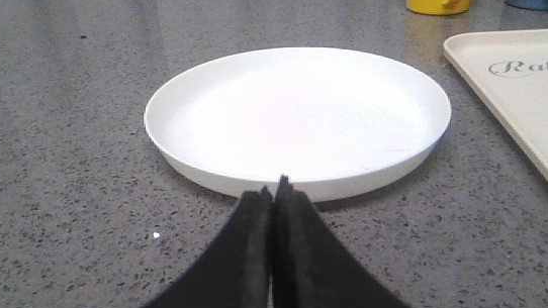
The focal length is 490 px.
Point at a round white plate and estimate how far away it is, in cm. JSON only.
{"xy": [339, 120], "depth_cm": 32.2}
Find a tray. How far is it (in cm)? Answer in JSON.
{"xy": [534, 78], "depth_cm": 36.4}
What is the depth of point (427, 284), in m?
0.196
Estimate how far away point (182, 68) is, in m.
0.433
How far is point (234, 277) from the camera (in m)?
0.079
